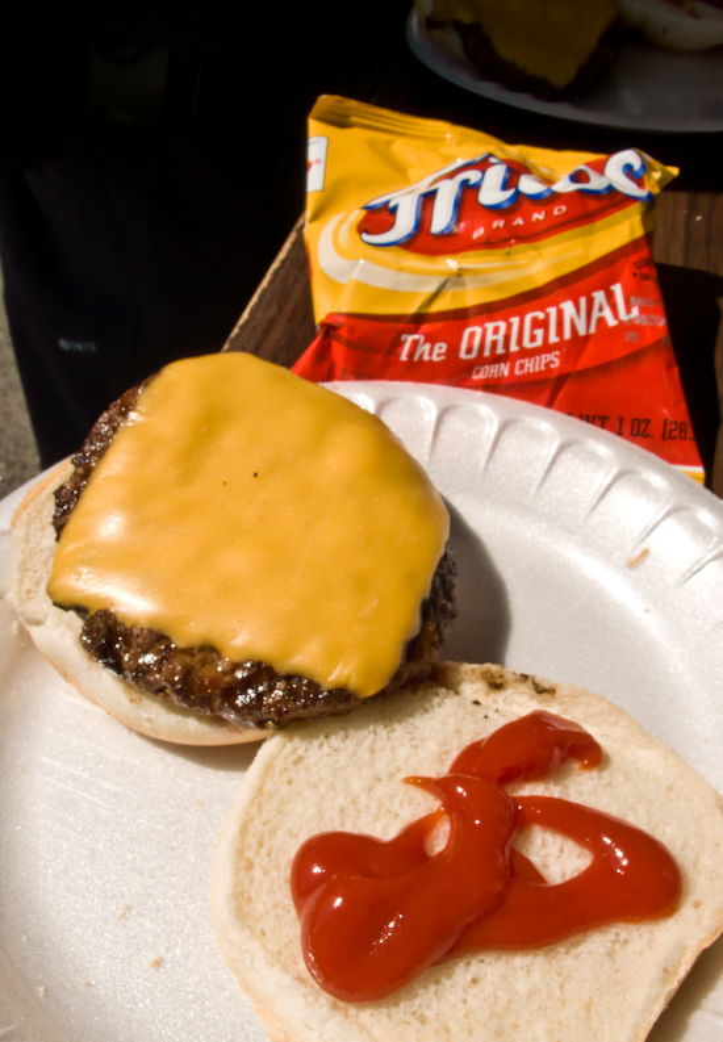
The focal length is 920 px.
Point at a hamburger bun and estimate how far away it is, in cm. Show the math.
Location: (69, 626)
Edges: (13, 518), (179, 744)
Size in the image = √((179 − 13)² + (744 − 518)²) = 280 px
True size ≈ 7.1 cm
Depth = focal length × true size / size in the image = 920 × 7.1 / 280 = 23.3 cm
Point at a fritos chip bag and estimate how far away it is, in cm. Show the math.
Location: (492, 270)
Edges: (310, 179), (677, 368)
Size in the image = √((677 − 310)² + (368 − 179)²) = 413 px
True size ≈ 13.8 cm
Depth = focal length × true size / size in the image = 920 × 13.8 / 413 = 30.7 cm
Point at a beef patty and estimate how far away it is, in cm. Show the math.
Location: (207, 665)
Edges: (57, 531), (388, 693)
Size in the image = √((388 − 57)² + (693 − 531)²) = 369 px
True size ≈ 8.4 cm
Depth = focal length × true size / size in the image = 920 × 8.4 / 369 = 20.9 cm
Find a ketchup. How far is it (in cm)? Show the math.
Location: (472, 871)
Edges: (301, 932), (622, 821)
Size in the image = √((622 − 301)² + (932 − 821)²) = 340 px
True size ≈ 7.1 cm
Depth = focal length × true size / size in the image = 920 × 7.1 / 340 = 19.2 cm
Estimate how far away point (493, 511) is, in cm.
27.6
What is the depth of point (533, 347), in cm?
30.2
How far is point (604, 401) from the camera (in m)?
0.297
